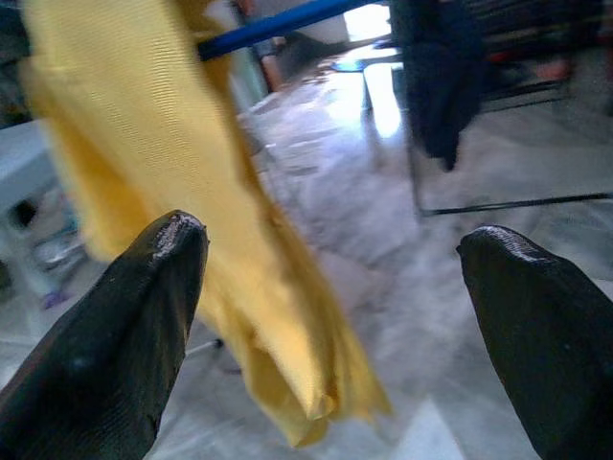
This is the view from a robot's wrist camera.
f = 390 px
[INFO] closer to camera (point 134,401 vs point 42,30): point 134,401
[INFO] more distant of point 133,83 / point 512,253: point 133,83
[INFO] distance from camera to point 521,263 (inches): 3.0
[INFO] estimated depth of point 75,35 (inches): 6.3
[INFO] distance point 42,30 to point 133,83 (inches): 1.7
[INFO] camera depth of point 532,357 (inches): 2.9
